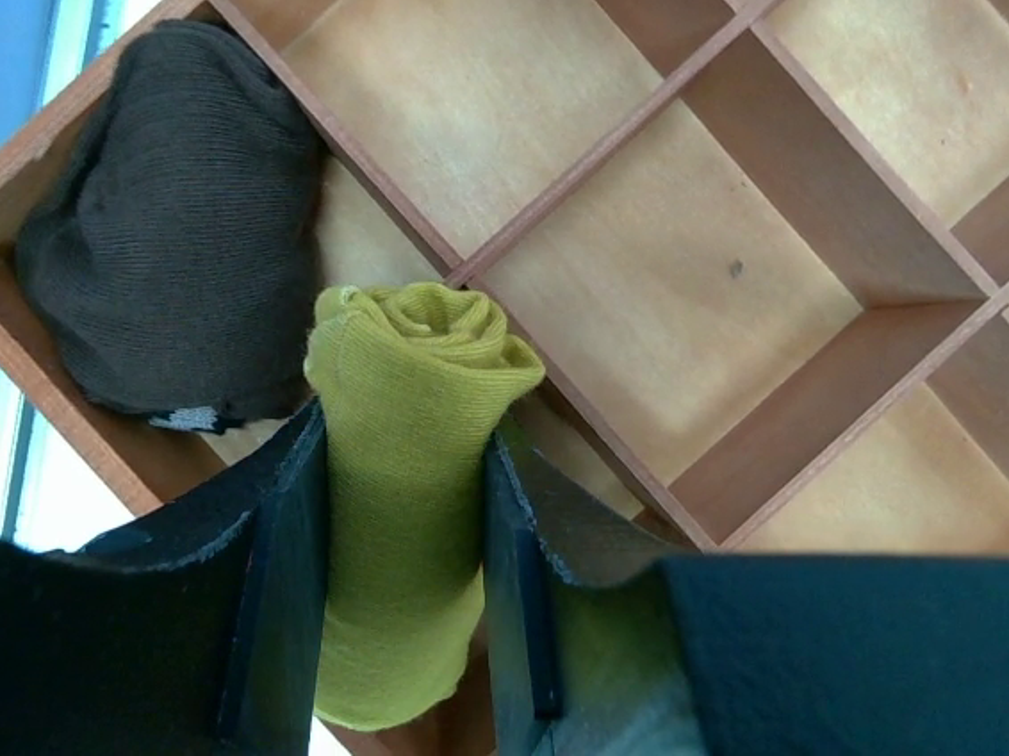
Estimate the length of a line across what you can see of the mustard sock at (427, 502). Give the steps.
Actual size ≈ 8.7 cm
Endpoints: (421, 284), (434, 702)
Apparent size = sqrt((434 - 421)^2 + (702 - 284)^2) = 418 px
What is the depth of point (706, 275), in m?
0.197
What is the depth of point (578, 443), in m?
0.194
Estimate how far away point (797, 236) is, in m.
0.196
